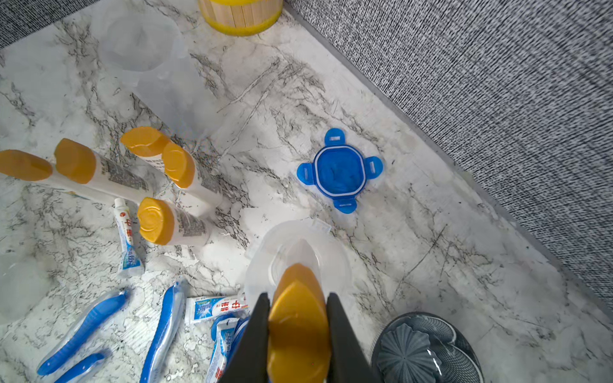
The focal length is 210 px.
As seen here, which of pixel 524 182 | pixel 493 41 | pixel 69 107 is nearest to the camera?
pixel 493 41

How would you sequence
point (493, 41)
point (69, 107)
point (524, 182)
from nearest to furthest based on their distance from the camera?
point (493, 41) → point (524, 182) → point (69, 107)

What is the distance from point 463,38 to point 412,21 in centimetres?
7.2

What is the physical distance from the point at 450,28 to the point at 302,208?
289mm

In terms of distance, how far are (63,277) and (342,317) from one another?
1.286 ft

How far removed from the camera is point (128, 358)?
0.260 metres

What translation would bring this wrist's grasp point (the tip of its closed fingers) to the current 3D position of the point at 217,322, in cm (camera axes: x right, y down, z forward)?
(-10.1, 10.8, 17.1)

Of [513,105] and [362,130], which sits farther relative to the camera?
[362,130]

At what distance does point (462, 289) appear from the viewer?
0.298 meters

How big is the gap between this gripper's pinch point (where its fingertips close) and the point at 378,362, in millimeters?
229

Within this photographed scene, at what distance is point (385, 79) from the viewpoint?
1.232 feet

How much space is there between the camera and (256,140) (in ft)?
1.156

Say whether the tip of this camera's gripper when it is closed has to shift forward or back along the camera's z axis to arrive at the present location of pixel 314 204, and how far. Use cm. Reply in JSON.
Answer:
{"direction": "forward", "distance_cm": 23.0}

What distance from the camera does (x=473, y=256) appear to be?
31.1 centimetres

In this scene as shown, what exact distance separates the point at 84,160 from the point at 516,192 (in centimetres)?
54.3

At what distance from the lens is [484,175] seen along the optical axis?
0.334 metres

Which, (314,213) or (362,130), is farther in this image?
(362,130)

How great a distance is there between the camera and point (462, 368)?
0.756 ft

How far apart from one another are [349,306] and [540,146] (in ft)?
0.992

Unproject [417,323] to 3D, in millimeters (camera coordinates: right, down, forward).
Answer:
(139, 150, 250)

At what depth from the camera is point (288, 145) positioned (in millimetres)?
353

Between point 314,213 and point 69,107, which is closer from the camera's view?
point 314,213

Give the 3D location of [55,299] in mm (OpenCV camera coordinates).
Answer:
(-313, 137, 275)

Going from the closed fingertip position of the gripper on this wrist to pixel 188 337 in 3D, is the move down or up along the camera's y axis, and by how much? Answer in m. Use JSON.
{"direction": "down", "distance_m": 0.128}

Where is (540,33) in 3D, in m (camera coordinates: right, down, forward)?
(0.242, -0.142, 0.213)

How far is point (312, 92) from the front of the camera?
384 millimetres

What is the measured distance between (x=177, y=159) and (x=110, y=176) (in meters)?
0.101
